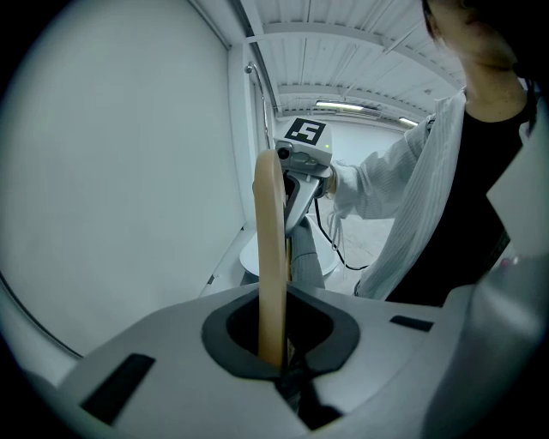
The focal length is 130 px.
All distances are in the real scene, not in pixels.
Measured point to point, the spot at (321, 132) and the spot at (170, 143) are 0.70 meters apart.
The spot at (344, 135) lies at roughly 4.04 meters from the camera.
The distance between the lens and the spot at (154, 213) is 0.44 meters.
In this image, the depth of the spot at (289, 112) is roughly 3.79 meters.
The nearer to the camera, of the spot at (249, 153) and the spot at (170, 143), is the spot at (170, 143).
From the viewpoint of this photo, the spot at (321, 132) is 0.18 meters away.
